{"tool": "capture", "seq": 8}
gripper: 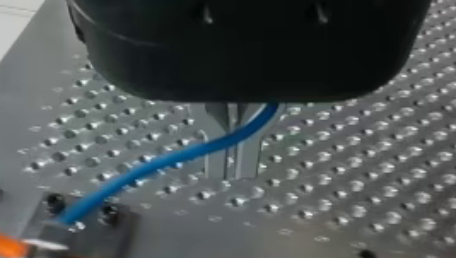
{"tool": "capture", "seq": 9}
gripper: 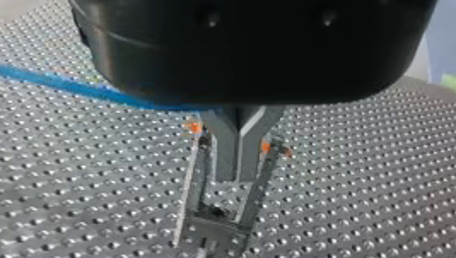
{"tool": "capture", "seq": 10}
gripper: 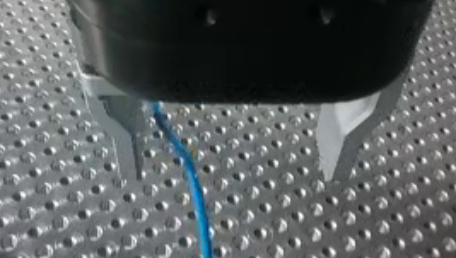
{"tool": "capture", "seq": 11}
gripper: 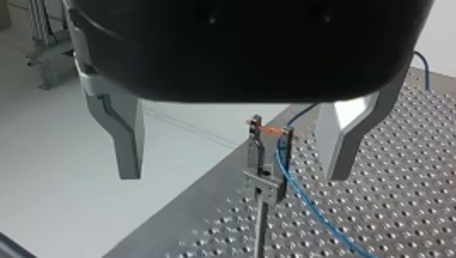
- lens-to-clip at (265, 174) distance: 389 mm.
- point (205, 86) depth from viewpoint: 91 mm.
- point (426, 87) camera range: 771 mm.
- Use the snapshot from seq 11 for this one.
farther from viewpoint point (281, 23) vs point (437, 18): Point (437, 18).
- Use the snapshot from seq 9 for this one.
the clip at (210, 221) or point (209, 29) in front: Point (209, 29).
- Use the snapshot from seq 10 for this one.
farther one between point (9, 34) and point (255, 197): Point (9, 34).
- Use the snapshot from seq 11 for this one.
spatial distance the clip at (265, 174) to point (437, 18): 1023 mm.
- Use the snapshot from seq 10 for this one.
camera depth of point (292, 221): 314 mm.
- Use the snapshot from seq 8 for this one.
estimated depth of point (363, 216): 308 mm.
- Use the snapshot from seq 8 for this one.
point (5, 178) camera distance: 291 mm.
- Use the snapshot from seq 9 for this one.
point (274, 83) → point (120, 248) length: 303 mm.
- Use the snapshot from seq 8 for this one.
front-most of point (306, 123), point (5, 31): Point (306, 123).
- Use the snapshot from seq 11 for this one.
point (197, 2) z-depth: 78 mm.
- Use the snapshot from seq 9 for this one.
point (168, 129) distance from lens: 535 mm.
